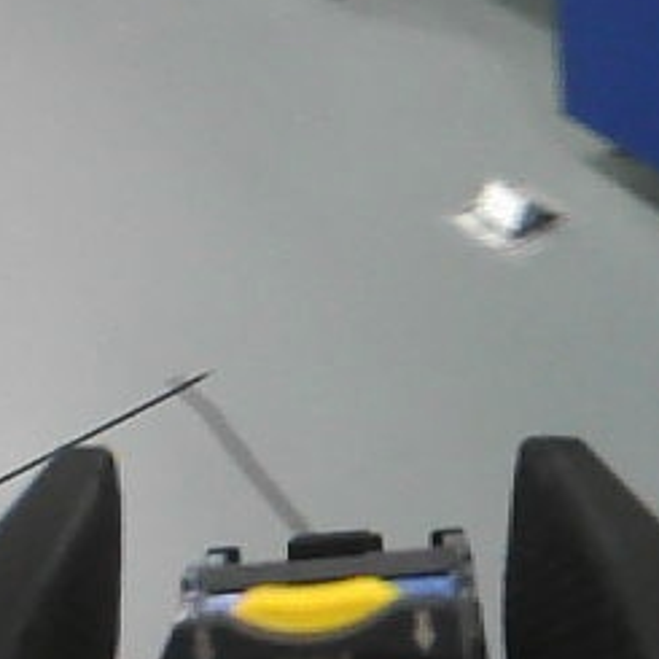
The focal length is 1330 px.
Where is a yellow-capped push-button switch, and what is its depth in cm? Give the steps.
Position in the image: (334, 606)
Opposite edges: (232, 614), (396, 601)
Apparent span = √((396 - 232)² + (614 - 601)²) = 165 px
Real span ≈ 1.4 cm
Depth = focal length · real span / apparent span = 1330 · 1.4 / 165 = 11.3 cm
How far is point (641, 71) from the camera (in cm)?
161.5
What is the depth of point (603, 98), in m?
1.717
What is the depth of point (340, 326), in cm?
166.0
